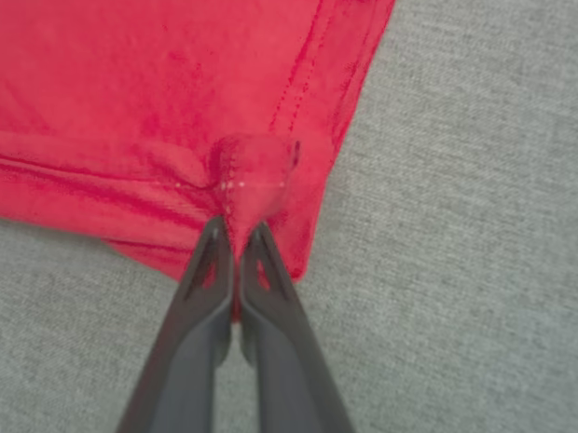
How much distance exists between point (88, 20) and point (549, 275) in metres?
0.155

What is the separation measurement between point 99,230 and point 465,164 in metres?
0.105

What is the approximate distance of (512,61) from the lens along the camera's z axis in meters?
0.139

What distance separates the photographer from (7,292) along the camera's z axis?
0.132m

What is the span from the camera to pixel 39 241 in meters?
0.132

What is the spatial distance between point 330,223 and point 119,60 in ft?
0.271

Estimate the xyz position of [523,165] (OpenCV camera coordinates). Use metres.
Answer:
(0.063, -0.014, 0.134)

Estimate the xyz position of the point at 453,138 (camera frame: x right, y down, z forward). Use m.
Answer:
(0.046, -0.022, 0.135)

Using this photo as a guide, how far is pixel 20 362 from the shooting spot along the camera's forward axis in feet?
0.430

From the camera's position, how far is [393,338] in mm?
128

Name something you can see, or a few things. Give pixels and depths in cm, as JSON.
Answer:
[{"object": "garment", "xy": [89, 40], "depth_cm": 13.8}]

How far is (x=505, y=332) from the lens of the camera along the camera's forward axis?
127mm

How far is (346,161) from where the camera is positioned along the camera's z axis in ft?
0.441

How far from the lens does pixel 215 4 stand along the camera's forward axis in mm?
139

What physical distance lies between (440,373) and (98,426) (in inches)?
3.72
